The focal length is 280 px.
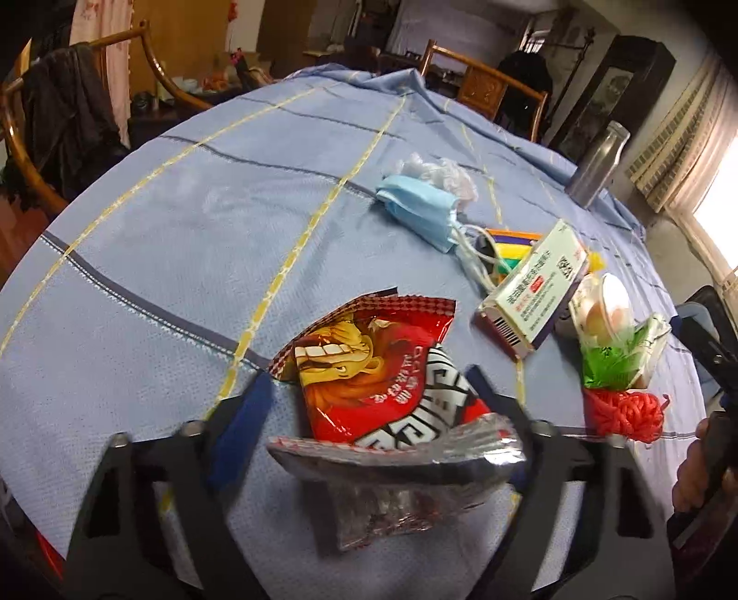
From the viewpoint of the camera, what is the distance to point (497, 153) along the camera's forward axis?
45.5 centimetres

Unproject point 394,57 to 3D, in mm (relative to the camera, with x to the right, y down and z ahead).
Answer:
(305, -2965, 2608)

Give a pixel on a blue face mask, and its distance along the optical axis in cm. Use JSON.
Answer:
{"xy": [419, 207], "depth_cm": 19.6}

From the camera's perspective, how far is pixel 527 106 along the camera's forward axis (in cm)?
169.7

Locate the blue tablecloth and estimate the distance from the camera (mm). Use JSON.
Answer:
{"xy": [184, 240], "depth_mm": 150}

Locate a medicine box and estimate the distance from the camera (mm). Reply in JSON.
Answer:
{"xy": [534, 291], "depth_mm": 162}

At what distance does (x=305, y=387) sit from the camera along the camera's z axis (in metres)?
0.099

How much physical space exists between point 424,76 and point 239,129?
981 mm

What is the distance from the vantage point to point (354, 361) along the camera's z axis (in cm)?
10.7

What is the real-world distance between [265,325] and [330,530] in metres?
0.100

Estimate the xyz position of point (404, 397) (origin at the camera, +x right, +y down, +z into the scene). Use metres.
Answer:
(0.012, 0.034, 0.091)

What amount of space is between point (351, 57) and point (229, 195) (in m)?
3.185

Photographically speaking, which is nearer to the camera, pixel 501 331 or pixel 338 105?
pixel 501 331

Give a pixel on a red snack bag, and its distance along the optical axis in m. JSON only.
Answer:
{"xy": [369, 378], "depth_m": 0.100}

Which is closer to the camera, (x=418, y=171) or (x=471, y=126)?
(x=418, y=171)

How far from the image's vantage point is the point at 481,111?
948mm

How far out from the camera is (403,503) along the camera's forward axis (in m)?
0.068

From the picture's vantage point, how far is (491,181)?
33.5cm

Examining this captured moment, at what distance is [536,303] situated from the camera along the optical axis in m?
0.160

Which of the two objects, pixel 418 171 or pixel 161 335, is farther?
pixel 418 171

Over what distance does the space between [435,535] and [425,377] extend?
0.079 meters
